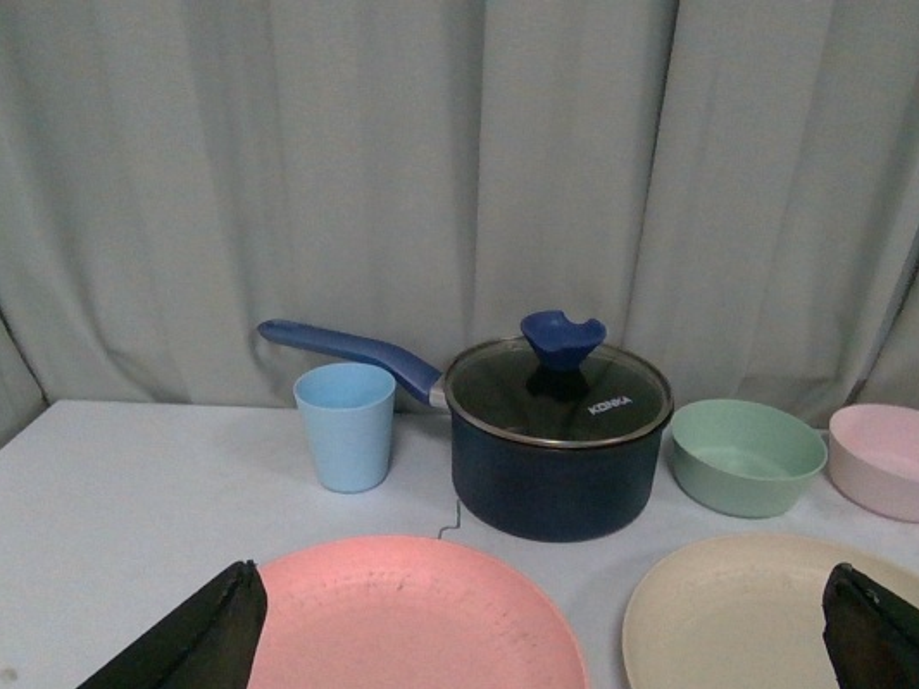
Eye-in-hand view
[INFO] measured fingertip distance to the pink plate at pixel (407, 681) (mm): 319
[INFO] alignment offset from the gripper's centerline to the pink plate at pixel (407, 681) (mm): left by 42, down by 254
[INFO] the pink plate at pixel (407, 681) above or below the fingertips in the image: below
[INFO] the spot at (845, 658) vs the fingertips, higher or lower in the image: lower
